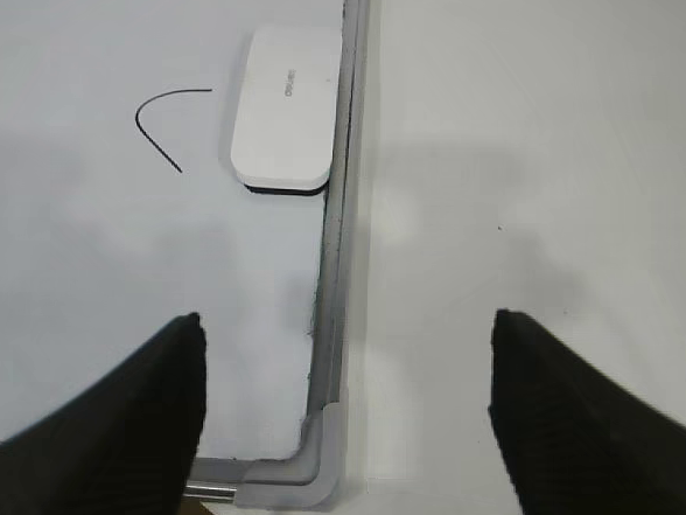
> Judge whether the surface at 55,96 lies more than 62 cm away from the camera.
No
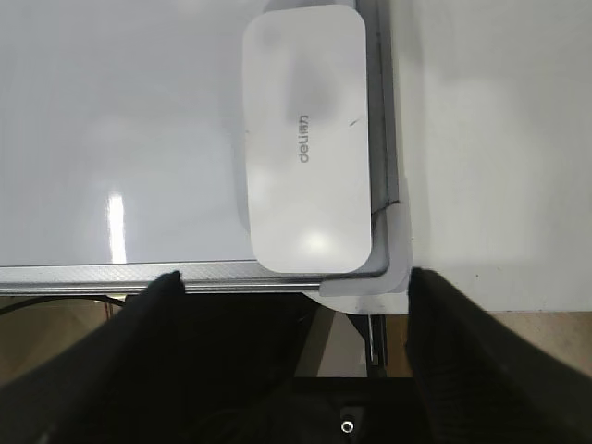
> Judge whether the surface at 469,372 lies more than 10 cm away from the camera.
No
